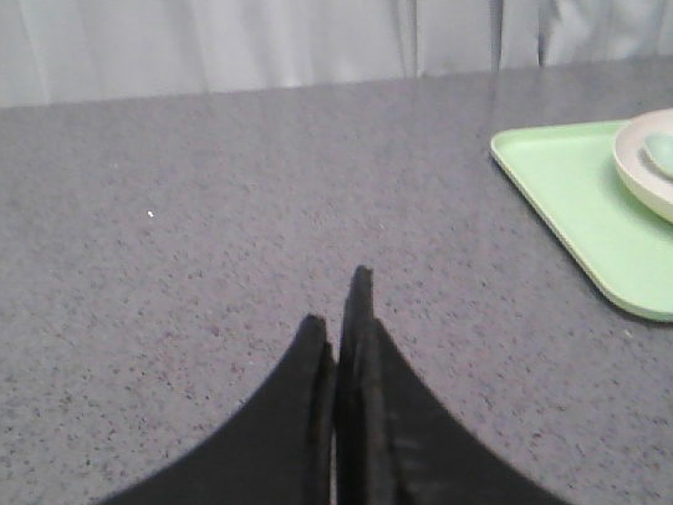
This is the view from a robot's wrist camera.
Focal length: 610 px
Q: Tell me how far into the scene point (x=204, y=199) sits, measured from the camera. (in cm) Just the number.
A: 52.1
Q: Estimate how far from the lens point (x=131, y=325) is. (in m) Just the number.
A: 0.389
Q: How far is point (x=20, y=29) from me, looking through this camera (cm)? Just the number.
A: 66.4
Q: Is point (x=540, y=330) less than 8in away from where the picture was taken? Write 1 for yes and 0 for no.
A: 0
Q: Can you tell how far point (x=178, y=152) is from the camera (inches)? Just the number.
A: 23.7
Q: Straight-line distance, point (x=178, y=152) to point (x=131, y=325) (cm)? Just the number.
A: 25.7
